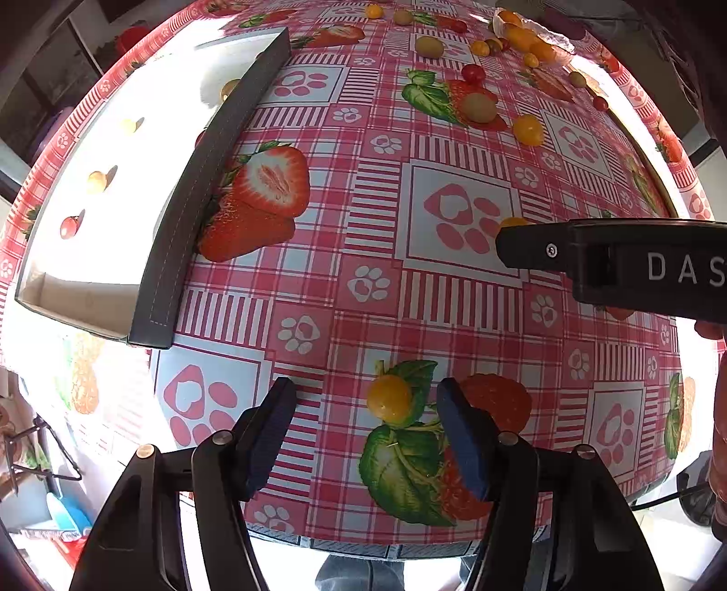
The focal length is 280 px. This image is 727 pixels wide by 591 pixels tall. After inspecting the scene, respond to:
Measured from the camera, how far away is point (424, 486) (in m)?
0.112

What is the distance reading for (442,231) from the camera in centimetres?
14.1

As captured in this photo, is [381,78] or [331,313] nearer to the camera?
[331,313]

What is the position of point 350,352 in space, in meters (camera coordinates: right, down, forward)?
(-0.007, 0.019, 0.127)

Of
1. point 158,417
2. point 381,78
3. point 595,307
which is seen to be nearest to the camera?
point 158,417

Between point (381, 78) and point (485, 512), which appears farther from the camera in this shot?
point (381, 78)

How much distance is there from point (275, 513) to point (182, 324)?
0.108 meters

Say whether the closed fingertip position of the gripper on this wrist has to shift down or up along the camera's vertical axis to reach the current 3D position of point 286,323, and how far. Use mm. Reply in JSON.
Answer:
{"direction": "up", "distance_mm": 28}

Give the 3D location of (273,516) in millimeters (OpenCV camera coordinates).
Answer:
(-44, 97, 101)

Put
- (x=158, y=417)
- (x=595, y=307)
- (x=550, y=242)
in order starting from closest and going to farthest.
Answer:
(x=550, y=242) → (x=158, y=417) → (x=595, y=307)

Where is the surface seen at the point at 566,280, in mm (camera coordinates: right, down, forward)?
(121, -18, 138)

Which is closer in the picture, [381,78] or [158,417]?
[158,417]

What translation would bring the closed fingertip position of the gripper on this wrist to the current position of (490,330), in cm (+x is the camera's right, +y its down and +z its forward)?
(6.3, -2.5, 0.0)

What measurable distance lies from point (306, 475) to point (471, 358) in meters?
0.097

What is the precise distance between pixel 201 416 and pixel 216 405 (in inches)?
0.47

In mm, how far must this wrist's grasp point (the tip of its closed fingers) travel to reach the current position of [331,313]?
37

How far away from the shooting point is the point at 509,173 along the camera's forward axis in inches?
6.05

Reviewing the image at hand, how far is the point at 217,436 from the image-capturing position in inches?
2.76

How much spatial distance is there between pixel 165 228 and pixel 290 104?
0.135 meters

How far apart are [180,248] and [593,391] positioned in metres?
0.249

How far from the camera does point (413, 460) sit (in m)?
0.116

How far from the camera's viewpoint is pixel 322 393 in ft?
0.403

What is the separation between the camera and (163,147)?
150mm

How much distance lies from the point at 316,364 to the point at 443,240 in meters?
0.090

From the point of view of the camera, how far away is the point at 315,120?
0.159 metres

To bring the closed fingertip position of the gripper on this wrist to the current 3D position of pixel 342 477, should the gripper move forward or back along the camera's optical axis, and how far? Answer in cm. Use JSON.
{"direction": "back", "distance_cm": 1.8}

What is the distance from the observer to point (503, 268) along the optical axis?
0.138m
